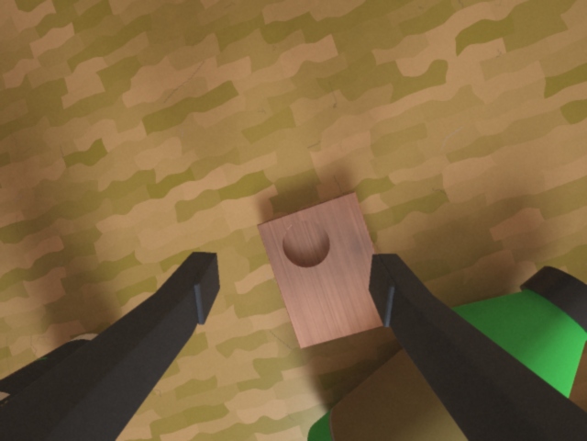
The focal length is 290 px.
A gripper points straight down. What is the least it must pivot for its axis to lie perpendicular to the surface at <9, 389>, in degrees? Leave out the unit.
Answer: 90
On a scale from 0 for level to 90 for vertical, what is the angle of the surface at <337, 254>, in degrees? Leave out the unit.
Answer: 0
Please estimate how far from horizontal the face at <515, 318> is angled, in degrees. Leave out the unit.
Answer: 61
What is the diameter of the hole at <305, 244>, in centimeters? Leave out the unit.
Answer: 2.5
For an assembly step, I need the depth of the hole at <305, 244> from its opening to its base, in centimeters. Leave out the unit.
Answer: 0.6
